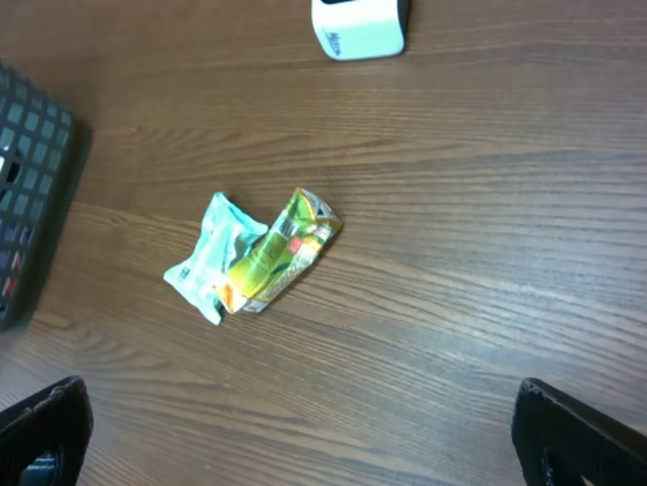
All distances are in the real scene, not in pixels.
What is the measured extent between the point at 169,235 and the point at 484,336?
1.229 feet

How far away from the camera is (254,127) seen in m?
0.518

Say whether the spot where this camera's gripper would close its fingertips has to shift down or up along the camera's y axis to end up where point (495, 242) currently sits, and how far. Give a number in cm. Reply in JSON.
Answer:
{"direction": "up", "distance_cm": 3.5}

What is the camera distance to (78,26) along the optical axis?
730 mm

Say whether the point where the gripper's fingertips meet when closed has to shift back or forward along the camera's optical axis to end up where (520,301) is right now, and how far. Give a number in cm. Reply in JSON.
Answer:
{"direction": "forward", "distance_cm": 26.9}

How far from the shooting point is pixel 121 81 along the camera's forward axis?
2.105 feet

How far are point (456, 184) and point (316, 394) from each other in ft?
0.771

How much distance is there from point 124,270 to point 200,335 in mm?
153

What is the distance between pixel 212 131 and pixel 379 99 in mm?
216

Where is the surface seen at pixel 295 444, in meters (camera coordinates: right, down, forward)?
(-0.026, 0.190, 0.410)

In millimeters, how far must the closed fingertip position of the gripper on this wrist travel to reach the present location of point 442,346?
308

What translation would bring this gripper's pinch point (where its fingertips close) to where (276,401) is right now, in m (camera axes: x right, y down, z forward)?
(-0.040, 0.121, 0.333)

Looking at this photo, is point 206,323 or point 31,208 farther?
point 31,208

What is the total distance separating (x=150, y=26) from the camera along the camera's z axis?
64.5 centimetres

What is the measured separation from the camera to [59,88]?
0.708m

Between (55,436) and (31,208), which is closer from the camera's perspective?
(55,436)

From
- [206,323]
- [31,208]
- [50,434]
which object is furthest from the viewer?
[31,208]

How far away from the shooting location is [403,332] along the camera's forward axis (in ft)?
1.296

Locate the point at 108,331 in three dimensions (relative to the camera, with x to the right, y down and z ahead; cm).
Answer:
(-27.2, 11.2, 53.8)

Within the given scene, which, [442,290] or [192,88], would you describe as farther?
[192,88]

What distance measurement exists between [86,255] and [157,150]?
176 millimetres

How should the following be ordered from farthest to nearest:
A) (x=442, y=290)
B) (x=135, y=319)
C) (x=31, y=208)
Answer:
(x=31, y=208) > (x=135, y=319) > (x=442, y=290)

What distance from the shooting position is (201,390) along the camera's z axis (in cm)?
46.4

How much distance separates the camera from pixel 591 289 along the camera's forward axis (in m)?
0.346

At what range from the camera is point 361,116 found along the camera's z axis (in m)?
0.462

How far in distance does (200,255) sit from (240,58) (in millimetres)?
266

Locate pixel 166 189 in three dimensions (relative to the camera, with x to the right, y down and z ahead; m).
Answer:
(-0.203, -0.069, 0.552)
